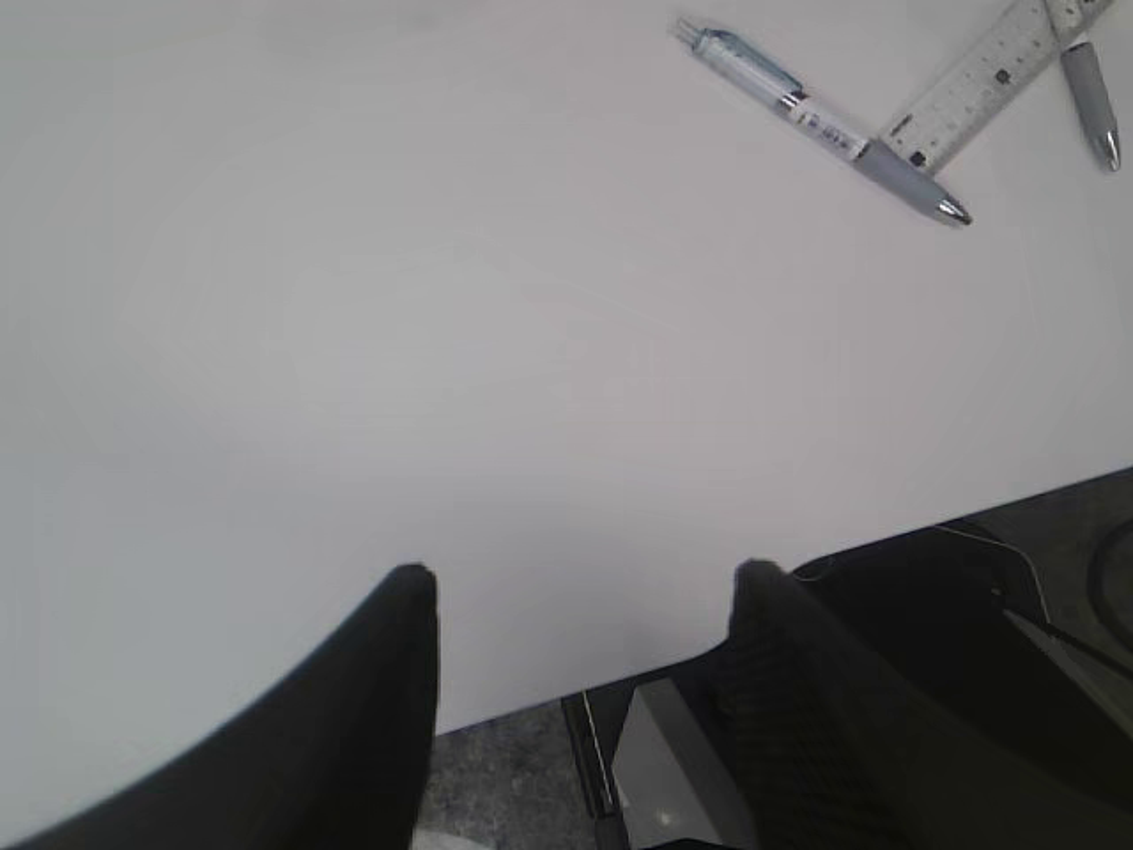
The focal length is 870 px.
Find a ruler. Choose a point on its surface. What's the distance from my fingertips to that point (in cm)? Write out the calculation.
Where the fingertips would meet: at (584, 626), depth ≈ 12.0 cm
Ruler: at (942, 119), depth ≈ 37.6 cm
Forward = object depth − fingertip depth = 37.6 − 12.0 = 25.6 cm
Right of the fingertips ≈ 15.8 cm
Down from the fingertips ≈ -15.1 cm
Straight-line distance = √(forward² + right² + down²) = √(25.6² + 15.8² + (-15.1)²) = 33.7 cm
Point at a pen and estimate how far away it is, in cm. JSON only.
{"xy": [717, 48], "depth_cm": 36.6}
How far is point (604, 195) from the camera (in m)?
0.367
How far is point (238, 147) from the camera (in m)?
0.358
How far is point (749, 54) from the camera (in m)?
0.367
